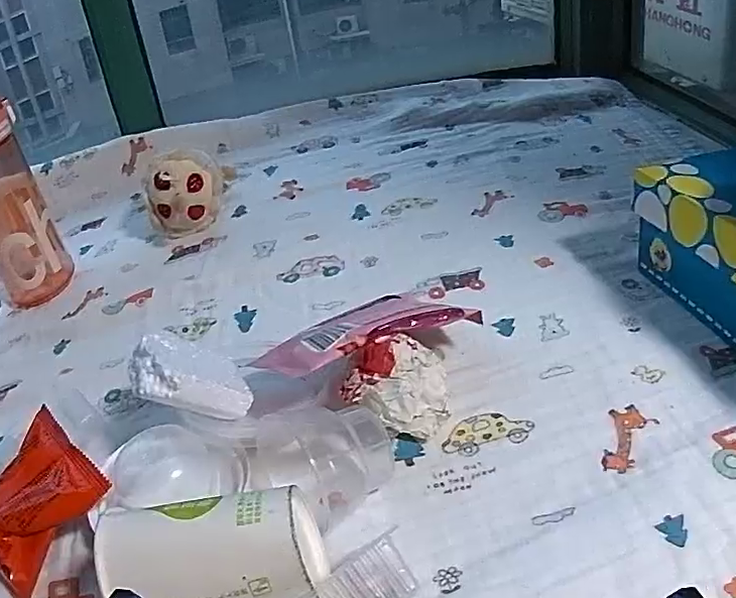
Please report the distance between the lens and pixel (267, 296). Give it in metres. 0.476 metres
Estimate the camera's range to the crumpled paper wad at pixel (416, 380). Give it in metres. 0.319 metres
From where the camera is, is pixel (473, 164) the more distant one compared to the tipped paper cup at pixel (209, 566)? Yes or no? yes
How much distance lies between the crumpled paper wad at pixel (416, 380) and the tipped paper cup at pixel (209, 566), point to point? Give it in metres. 0.149 metres
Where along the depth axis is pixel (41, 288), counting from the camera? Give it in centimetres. 53.7 centimetres
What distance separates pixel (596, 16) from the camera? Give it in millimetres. 777 millimetres
